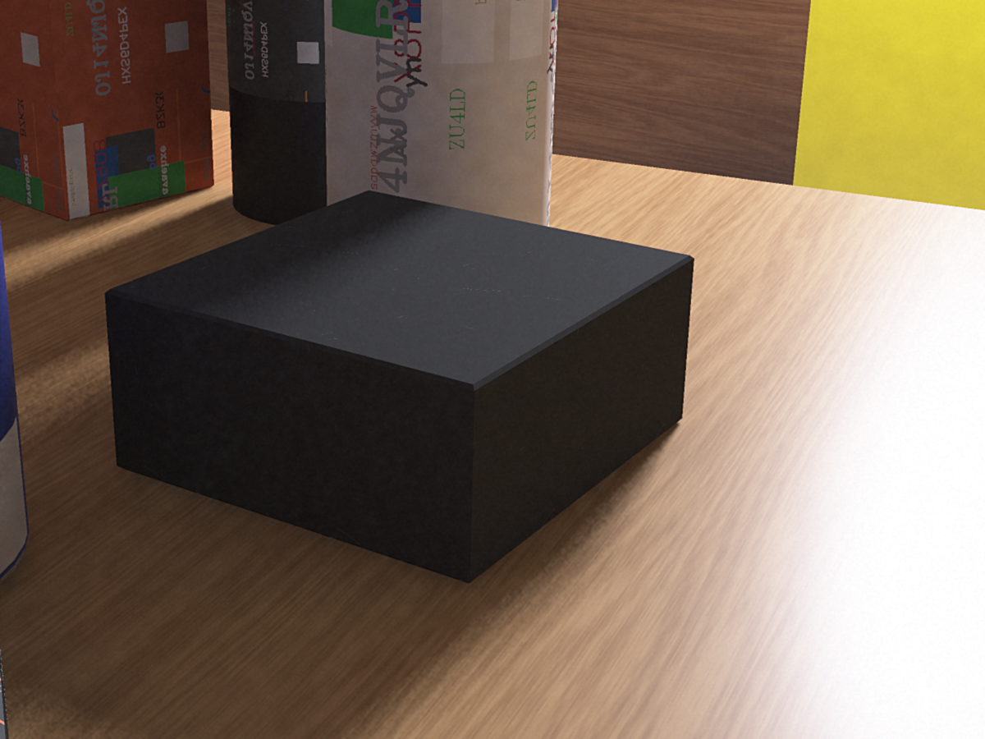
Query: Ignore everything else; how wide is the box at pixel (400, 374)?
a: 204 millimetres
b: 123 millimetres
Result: b: 123 millimetres
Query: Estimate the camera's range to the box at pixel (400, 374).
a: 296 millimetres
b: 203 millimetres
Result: a: 296 millimetres
